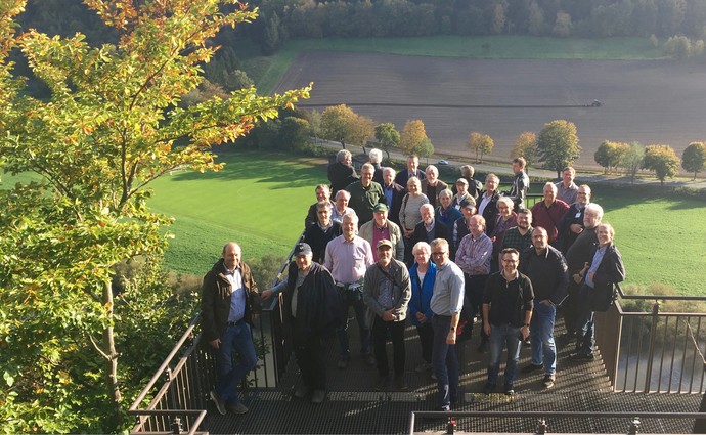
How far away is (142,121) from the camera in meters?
7.65

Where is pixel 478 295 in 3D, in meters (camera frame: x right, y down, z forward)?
(1.52, 0.94, 7.86)

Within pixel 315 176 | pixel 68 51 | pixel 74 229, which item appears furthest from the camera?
pixel 315 176

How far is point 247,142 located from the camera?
74500 mm

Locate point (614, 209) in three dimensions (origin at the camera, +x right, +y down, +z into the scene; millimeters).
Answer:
(21950, -687, 54375)

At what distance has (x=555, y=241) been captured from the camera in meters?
8.49

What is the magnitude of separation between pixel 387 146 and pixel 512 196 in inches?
2627

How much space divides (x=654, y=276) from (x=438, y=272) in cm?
4169

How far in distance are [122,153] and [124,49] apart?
1.77m

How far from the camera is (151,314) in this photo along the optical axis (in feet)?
32.4

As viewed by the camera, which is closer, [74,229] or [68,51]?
[74,229]

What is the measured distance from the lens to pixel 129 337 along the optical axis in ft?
30.2

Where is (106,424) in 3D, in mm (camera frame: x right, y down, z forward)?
(-3028, 2543, 7969)

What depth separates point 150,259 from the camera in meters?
12.8

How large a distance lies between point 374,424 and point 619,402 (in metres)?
2.67

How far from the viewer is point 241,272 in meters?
6.55

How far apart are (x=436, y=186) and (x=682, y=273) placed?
4041cm

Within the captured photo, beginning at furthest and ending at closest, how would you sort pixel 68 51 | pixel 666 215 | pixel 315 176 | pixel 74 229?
pixel 315 176, pixel 666 215, pixel 68 51, pixel 74 229

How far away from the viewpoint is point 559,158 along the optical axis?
66.2 meters

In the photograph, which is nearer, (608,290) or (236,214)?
(608,290)

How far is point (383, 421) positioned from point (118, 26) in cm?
718

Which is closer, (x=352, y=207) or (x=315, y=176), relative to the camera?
(x=352, y=207)

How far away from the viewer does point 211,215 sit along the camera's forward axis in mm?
56906
